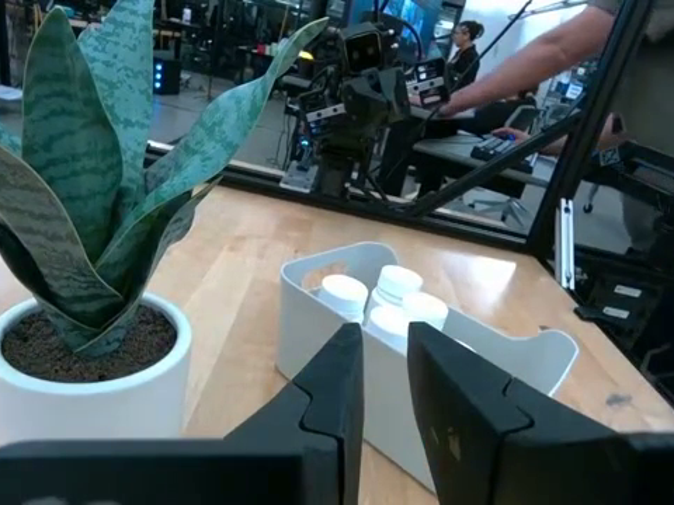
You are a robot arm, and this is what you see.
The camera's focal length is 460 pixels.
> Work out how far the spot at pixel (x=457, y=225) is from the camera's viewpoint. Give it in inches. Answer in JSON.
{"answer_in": 31.1}
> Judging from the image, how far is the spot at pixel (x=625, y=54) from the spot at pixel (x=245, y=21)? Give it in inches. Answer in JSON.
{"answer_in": 167.4}
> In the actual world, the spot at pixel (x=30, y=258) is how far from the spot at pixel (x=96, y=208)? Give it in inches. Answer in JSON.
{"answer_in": 1.3}
